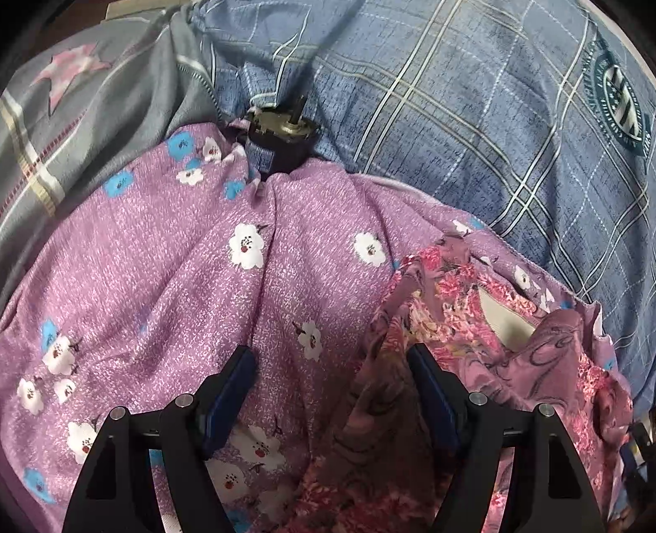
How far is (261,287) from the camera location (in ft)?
0.41

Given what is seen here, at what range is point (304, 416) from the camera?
0.319 ft

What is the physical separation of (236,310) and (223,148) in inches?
5.69

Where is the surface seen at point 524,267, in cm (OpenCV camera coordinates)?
(18.8, -0.2, 19.2)

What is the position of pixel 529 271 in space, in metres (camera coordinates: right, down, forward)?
(0.198, 0.002, 0.194)

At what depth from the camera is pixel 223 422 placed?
0.226ft

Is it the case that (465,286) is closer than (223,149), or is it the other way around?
(465,286)

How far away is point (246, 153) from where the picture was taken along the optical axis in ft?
0.67

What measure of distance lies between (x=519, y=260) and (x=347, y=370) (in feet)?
0.66

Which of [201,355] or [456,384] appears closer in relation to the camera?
[456,384]

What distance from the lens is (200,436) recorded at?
5.7cm

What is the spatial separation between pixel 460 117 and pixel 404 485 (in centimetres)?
25.4

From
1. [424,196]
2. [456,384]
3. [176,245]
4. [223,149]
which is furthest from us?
[424,196]

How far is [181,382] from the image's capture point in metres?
0.09

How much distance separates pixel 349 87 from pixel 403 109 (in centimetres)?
5.3

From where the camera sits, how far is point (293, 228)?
15.0 cm

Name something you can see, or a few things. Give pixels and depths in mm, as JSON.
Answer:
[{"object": "purple cloth", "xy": [183, 267], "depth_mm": 113}, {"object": "floral garment", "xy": [453, 329], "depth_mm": 128}]

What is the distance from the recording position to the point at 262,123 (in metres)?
0.20
